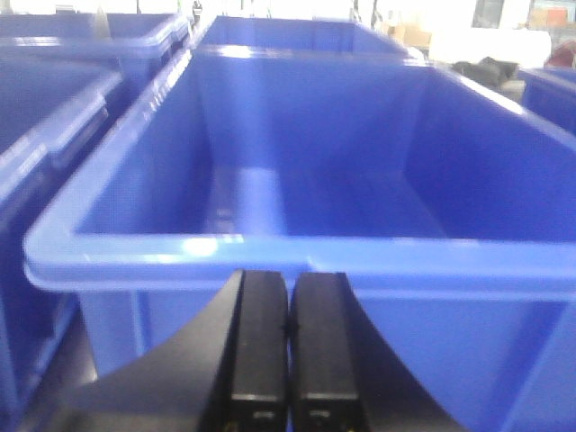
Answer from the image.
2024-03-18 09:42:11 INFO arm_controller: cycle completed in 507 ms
Question: The point at column 238, row 282 and the blue bin at column 270, row 247: which of them is farther from the lens? Tell me briefly.
Answer: The blue bin at column 270, row 247 is more distant.

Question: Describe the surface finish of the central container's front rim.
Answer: It is smooth and slightly shiny, with a bright patch of reflected light.

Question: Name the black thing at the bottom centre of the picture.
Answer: the gripper's fingers

Question: For this image, determine the depth of the point at column 431, row 381. Measure in cm. Tell me briefly.
Answer: I'd estimate 23.6 cm.

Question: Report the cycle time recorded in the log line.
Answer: The log line records a cycle time of 507 ms.

Question: Of the point at column 376, row 278 and the point at column 270, row 299, which is a longer way from the camera? Tell me briefly.
Answer: The point at column 376, row 278, by depth.

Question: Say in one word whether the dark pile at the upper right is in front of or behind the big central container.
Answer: Behind

